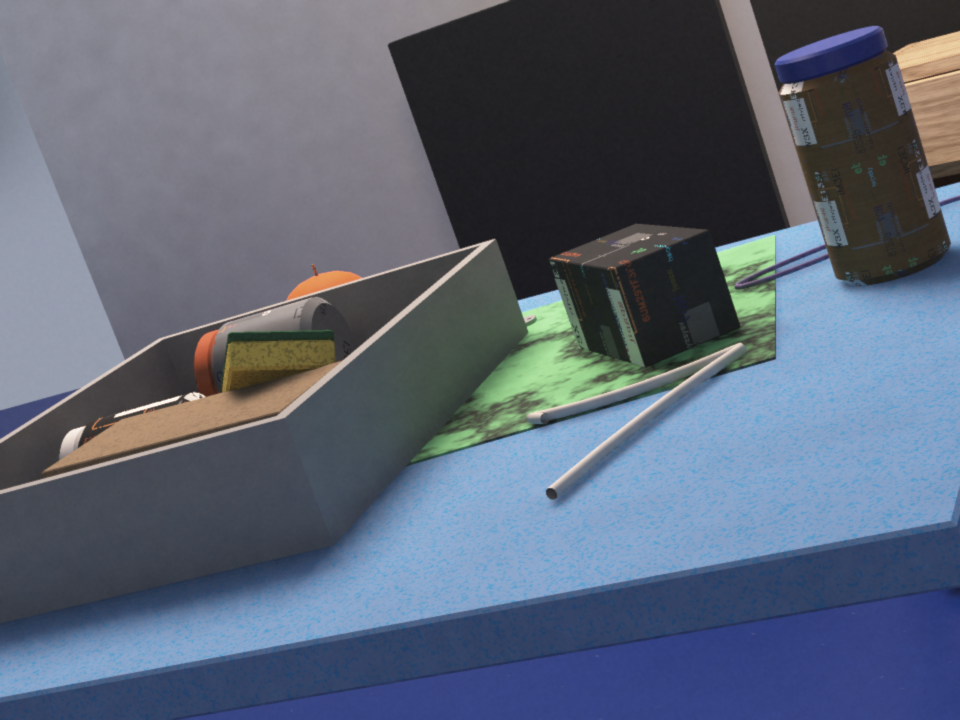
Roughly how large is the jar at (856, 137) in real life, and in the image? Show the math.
Actual size ~ 15.3 cm
Endpoints: (826, 39), (899, 277)
Apparent size = sqrt((899 - 826)**2 + (277 - 39)**2) = 249 px
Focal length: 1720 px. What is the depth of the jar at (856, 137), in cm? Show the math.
Distance from the camera = focal length * actual size / apparent size = 1720 * 15.3 / 249 = 105.7 cm
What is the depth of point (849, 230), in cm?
106.5
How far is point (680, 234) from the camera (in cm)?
108.4
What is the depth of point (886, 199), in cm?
105.1
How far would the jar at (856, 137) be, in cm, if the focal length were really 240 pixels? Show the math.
Distance from the camera = focal length * actual size / apparent size = 240 * 15.3 / 249 = 14.7 cm
